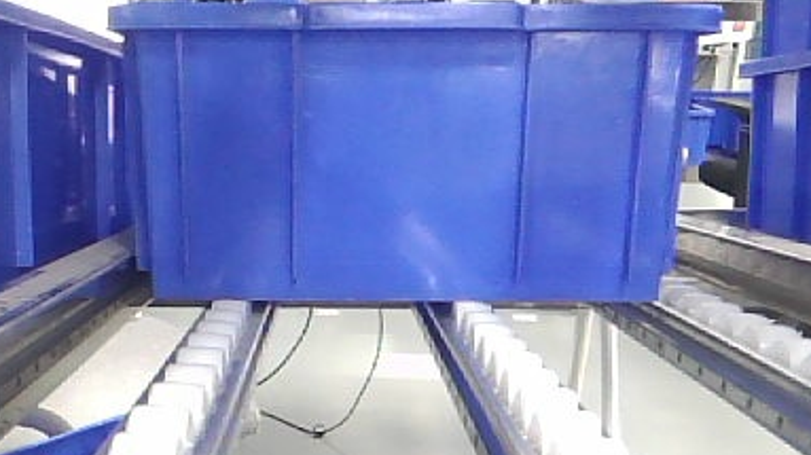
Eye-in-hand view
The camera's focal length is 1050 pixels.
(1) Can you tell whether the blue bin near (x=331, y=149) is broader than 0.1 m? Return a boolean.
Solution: True
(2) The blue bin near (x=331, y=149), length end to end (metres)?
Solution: That's around 0.332 m.
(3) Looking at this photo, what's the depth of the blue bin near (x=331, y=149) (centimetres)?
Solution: Maybe 62.3 cm.
